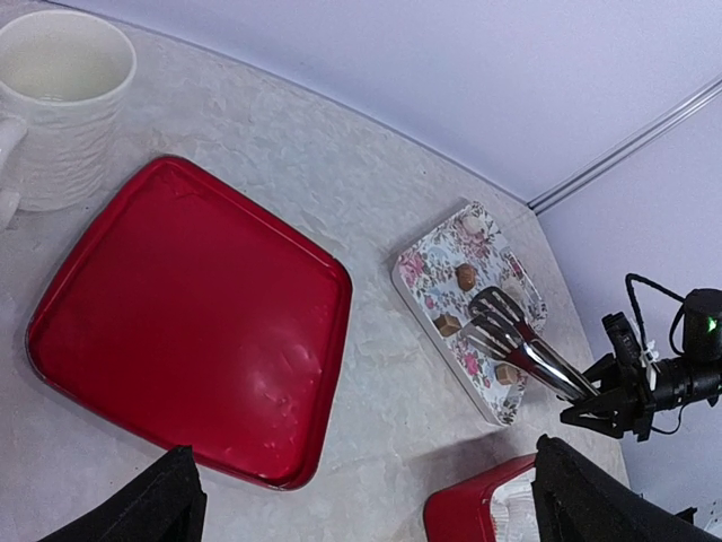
For someone standing opposite the camera and facing it, is the red lid at (192,321) to their left or right of the white ribbed mug at (65,61)? left
Suppose the image is mirrored so that its left and right trade places. Is the red lid at (192,321) then on the left or right side? right
